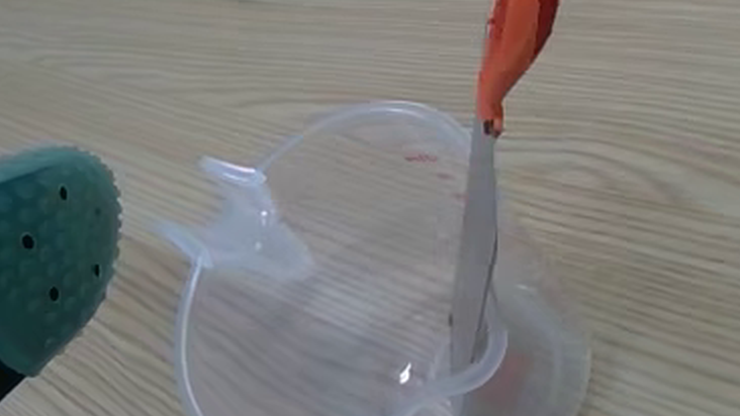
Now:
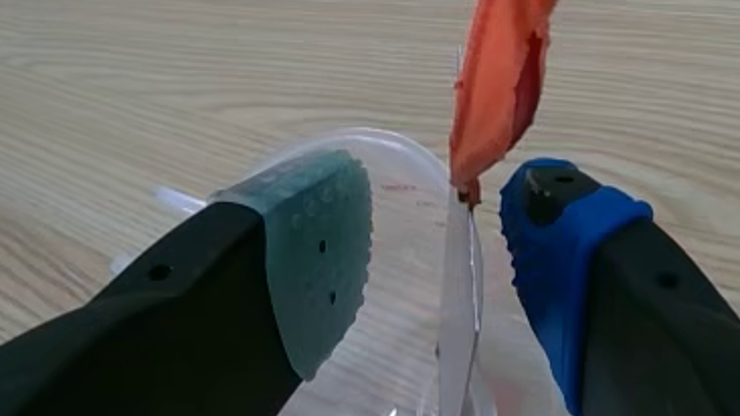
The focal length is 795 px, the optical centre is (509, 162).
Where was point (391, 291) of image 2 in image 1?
[406, 268]
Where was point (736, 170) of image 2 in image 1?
[726, 157]
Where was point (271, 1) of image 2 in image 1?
[297, 6]
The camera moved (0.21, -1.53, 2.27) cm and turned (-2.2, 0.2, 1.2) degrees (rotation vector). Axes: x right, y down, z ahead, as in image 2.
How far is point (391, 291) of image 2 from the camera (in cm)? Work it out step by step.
Match in image 1: (406, 268)
Lens distortion: small
With the camera's turn undone = (406, 268) rotated by (2.2, -0.2, -1.2) degrees = (406, 239)
Disparity in y = 239 - 291 = -52 px
Pixels from centre = 239 - 162 = 77 px
Depth = (focal length * move down - pixels from centre * move ahead) / disparity = (795 * (-1.53) - 77 * 2.27) / (-52) = (-1216.35 - 174.79) / (-52) = -1391.14 / (-52) = 26.8 cm
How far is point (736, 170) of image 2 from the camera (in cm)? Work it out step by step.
Match in image 1: (726, 157)
Lens distortion: small
With the camera's turn undone = (726, 157) rotated by (2.2, -0.2, -1.2) degrees = (723, 122)
Disparity in y = 122 - 170 = -48 px
Pixels from centre = 122 - 162 = -40 px
Depth = (focal length * move down - pixels from centre * move ahead) / disparity = (795 * (-1.53) - (-40) * 2.27) / (-48) = (-1216.35 - (-90.8)) / (-48) = -1125.55 / (-48) = 23.4 cm
